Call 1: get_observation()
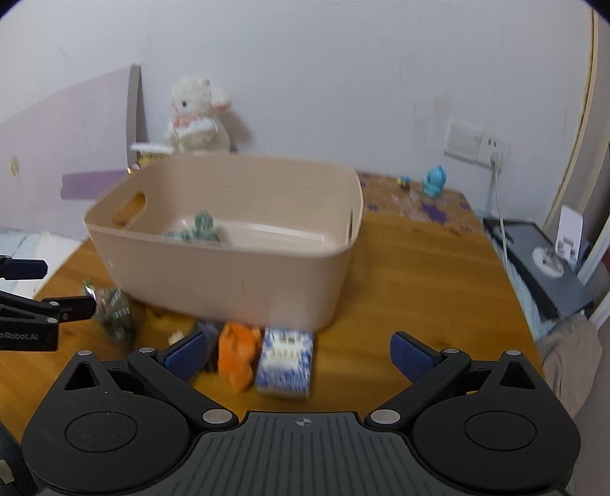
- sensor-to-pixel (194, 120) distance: 51 centimetres
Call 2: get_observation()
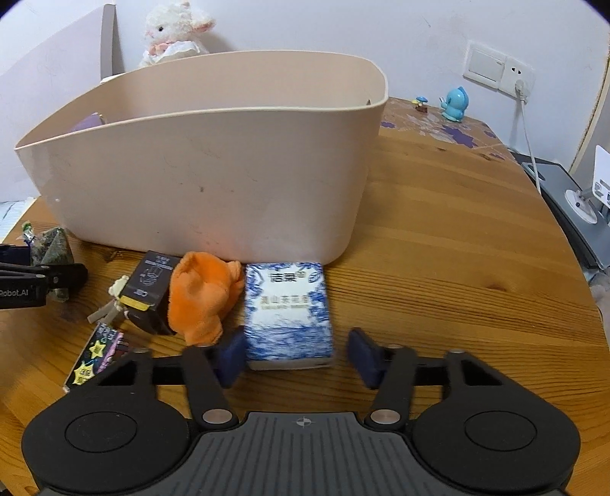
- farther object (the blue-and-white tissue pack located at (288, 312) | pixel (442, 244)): pixel (442, 244)
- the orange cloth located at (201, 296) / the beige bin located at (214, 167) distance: 7 centimetres
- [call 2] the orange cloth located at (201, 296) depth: 15 centimetres
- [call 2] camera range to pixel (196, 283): 15 centimetres
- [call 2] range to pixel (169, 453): 4 centimetres
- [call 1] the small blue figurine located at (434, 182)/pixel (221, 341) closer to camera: pixel (221, 341)
